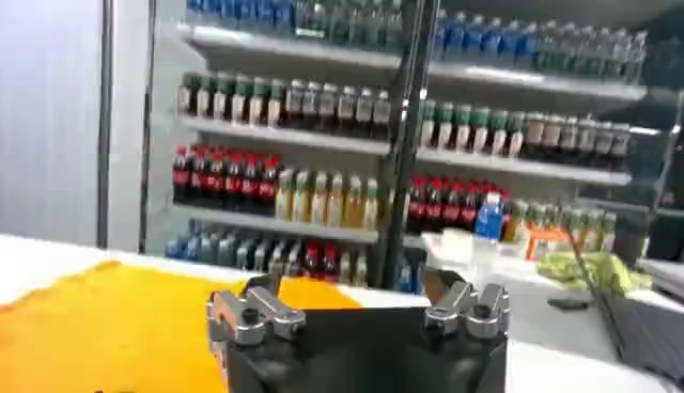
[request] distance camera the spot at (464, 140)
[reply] ~4.7 feet
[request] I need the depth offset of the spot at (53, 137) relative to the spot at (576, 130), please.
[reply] ~2.0 feet
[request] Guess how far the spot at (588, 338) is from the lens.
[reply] ~2.1 feet
